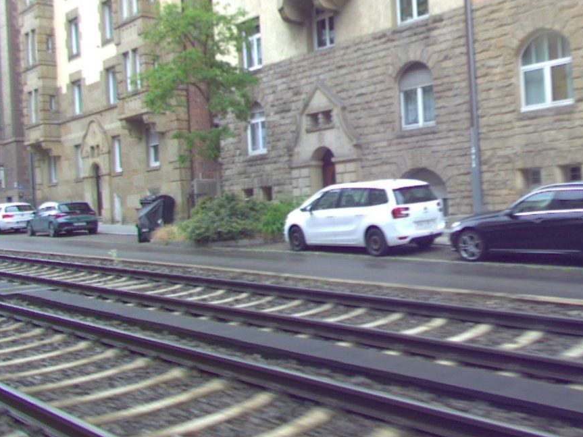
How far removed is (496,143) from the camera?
17873mm

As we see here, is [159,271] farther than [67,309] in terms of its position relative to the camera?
Yes

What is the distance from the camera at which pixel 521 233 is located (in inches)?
479

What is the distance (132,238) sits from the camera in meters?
26.9

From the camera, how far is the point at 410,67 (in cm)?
2052

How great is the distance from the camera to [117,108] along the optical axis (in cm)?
3341

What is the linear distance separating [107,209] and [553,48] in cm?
2458

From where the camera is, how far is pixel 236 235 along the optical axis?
20394mm

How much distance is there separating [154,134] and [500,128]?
63.7ft

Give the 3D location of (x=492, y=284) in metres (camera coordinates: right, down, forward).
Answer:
(2.90, 0.94, 9.46)

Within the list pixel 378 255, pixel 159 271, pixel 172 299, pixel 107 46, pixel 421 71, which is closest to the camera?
pixel 172 299

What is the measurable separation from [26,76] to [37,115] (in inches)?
95.6

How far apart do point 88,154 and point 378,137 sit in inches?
838

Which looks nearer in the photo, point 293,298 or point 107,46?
point 293,298

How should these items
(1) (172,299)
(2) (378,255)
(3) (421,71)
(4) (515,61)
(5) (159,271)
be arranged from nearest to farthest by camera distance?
1. (1) (172,299)
2. (5) (159,271)
3. (2) (378,255)
4. (4) (515,61)
5. (3) (421,71)

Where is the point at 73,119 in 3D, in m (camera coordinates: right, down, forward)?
(-11.51, -5.27, 39.24)

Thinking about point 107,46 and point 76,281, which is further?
point 107,46

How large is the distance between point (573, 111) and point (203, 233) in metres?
10.9

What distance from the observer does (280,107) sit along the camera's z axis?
25.2 m

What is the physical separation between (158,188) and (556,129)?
20.7 metres

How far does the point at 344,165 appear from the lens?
882 inches

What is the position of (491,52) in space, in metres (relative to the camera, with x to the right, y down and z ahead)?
(5.47, -4.45, 17.81)

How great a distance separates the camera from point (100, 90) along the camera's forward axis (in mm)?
36659
